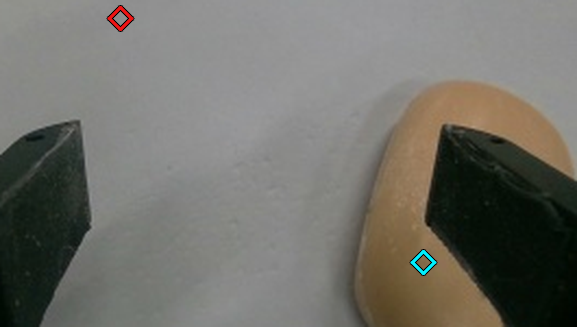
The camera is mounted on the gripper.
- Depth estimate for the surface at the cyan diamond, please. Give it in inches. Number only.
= 4.9
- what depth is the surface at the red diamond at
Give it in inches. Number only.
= 6.0
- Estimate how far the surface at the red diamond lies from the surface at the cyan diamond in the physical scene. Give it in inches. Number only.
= 4.7
